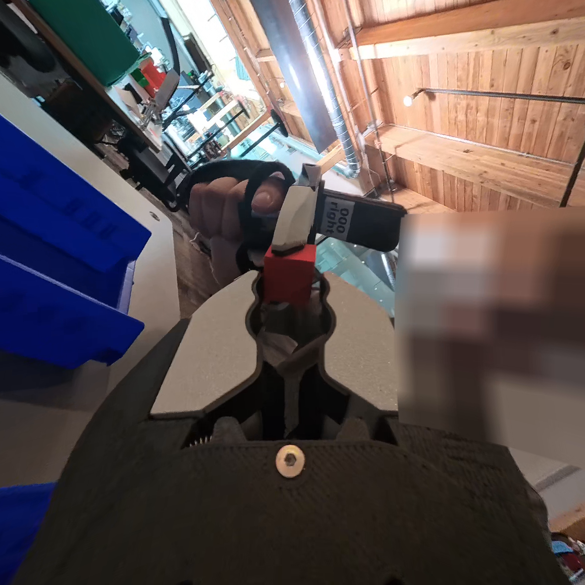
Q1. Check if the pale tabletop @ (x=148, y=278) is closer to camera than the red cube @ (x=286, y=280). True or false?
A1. False.

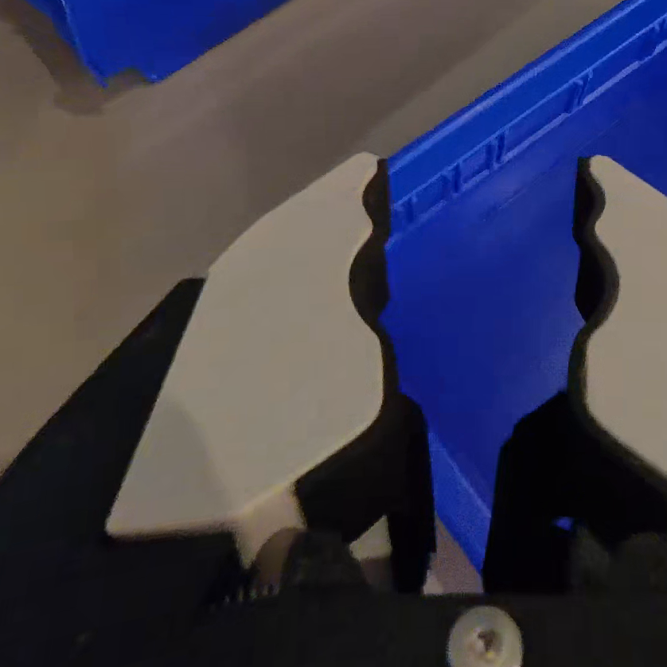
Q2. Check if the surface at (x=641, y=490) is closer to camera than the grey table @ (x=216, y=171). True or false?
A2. True.

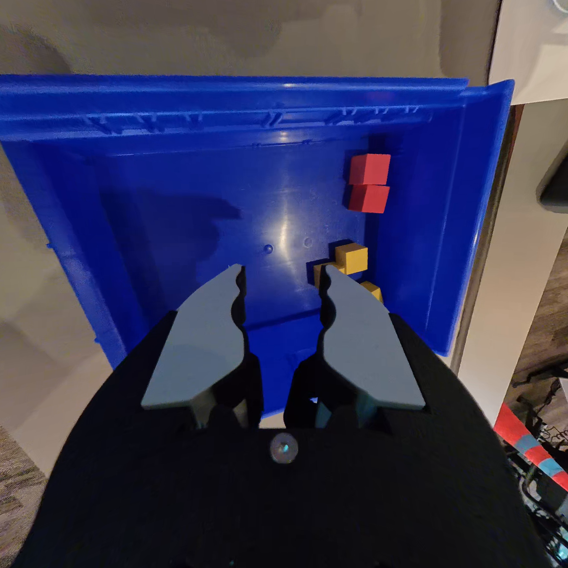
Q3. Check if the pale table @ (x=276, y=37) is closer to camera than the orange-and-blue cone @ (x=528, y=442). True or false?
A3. True.

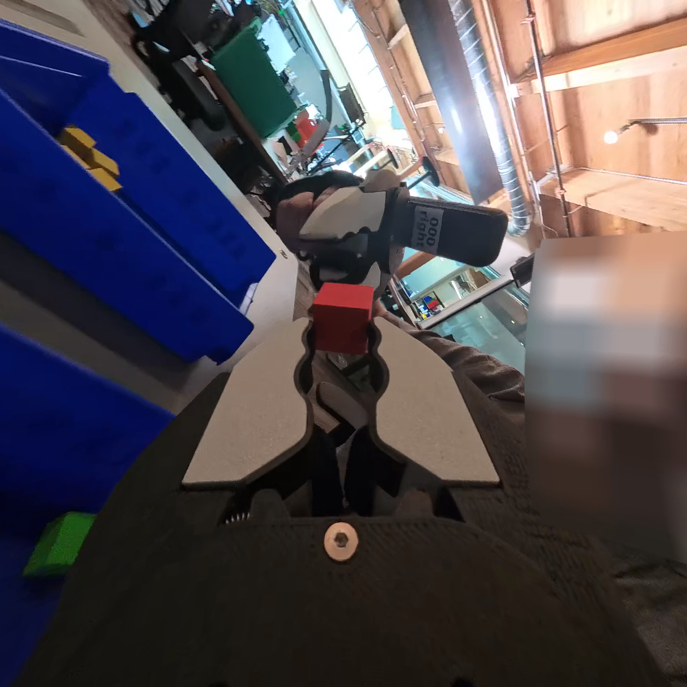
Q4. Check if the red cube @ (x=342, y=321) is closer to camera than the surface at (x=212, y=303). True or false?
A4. True.

